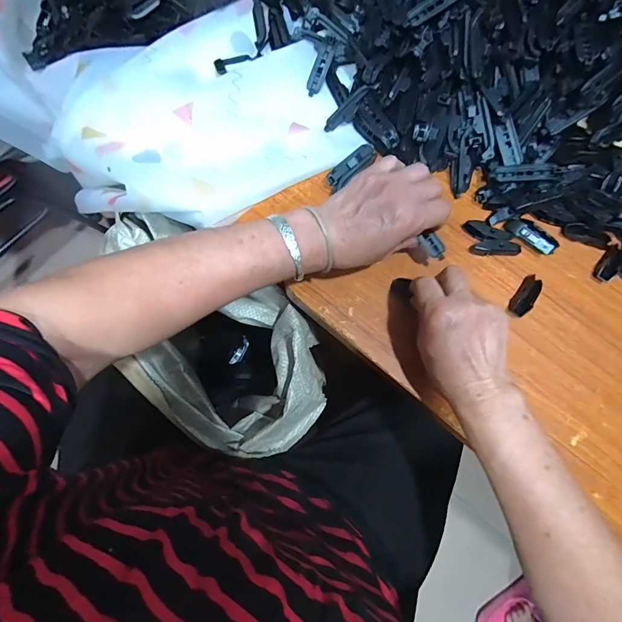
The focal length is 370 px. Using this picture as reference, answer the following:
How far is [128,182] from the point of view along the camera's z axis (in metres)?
0.409

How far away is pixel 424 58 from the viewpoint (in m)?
0.428

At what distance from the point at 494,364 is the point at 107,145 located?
0.472 meters

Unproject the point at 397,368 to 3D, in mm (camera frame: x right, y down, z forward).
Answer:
(91, 60, 386)

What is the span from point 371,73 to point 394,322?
276mm

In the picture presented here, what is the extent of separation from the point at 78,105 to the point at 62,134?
40 mm

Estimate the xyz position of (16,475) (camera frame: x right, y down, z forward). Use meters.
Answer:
(-0.147, 0.082, 0.184)

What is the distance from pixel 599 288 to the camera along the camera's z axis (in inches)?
16.03

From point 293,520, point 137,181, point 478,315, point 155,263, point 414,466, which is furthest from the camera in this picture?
point 414,466

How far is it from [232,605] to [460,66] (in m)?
0.524

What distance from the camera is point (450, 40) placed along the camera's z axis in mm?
405

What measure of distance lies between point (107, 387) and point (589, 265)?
588 millimetres

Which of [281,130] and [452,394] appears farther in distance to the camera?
[281,130]

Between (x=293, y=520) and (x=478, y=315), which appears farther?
(x=293, y=520)

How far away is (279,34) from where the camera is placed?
0.471 m

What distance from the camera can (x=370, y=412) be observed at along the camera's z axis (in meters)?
0.508

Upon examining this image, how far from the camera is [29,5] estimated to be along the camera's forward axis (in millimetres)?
467

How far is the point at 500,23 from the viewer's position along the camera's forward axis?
378 mm

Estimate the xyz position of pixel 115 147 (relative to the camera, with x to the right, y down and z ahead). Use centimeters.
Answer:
(-22.8, -19.0, 42.9)

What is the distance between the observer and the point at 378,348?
38.9 cm

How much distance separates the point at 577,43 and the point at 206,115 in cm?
39.2

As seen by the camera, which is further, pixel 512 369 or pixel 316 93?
pixel 316 93

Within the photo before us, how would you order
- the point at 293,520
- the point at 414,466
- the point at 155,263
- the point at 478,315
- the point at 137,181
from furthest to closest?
the point at 414,466
the point at 137,181
the point at 293,520
the point at 478,315
the point at 155,263
